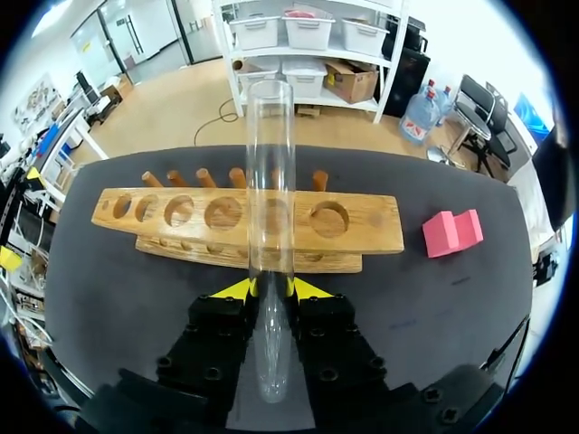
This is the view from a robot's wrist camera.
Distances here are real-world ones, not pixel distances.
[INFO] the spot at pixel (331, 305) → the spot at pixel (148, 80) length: 411.6 cm
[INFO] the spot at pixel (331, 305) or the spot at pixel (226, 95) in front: the spot at pixel (331, 305)
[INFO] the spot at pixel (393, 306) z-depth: 14.6 cm
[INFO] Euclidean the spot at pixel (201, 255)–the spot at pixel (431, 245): 24.3 cm
